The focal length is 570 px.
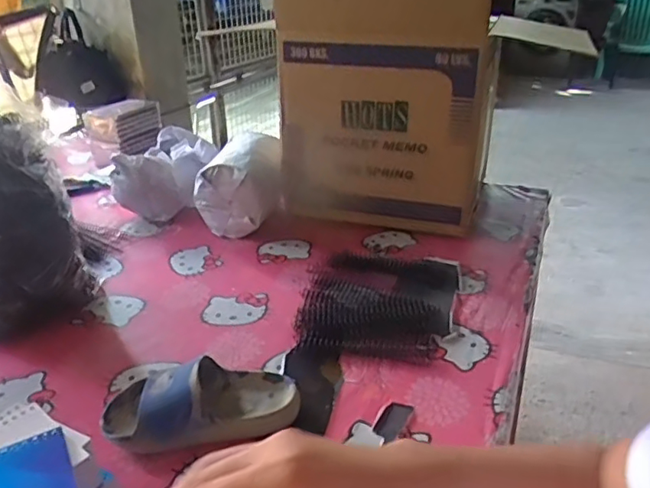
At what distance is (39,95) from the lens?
7.389 ft

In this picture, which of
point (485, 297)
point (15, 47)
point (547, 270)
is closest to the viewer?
point (485, 297)

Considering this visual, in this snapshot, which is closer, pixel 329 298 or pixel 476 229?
pixel 329 298

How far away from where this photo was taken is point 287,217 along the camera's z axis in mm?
954

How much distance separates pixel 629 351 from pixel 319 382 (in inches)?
67.65

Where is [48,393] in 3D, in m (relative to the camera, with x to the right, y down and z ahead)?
(-0.287, 0.155, 0.592)

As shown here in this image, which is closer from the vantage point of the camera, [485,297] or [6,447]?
[6,447]

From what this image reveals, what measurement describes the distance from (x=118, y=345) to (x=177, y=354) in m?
0.073

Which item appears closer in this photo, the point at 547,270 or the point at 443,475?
the point at 443,475

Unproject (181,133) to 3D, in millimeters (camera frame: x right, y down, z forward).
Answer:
(-255, -196, 1015)

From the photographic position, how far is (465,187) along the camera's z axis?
0.843 metres

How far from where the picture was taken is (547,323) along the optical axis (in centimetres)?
218.2

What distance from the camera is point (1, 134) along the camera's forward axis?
62.0 centimetres

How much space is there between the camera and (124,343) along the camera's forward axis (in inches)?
26.03

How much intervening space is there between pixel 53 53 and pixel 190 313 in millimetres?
1822

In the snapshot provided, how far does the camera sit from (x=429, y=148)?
818mm

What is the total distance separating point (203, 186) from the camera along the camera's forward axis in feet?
2.870

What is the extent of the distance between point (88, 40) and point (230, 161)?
5.409 feet

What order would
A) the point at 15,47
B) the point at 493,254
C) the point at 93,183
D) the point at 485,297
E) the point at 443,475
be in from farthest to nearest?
the point at 15,47 > the point at 93,183 > the point at 493,254 > the point at 485,297 > the point at 443,475

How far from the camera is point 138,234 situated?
3.077 feet

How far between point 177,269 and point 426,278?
35.5 centimetres

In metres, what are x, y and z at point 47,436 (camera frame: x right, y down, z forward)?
(-0.187, 0.129, 0.383)

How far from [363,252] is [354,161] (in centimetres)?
14.4
